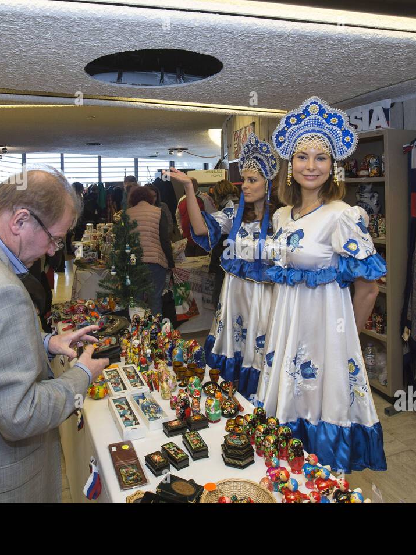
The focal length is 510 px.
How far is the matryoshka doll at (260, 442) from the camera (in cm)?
167.1
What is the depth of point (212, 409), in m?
1.92
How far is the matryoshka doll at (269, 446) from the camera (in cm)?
162.0
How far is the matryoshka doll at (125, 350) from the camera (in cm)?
266.8
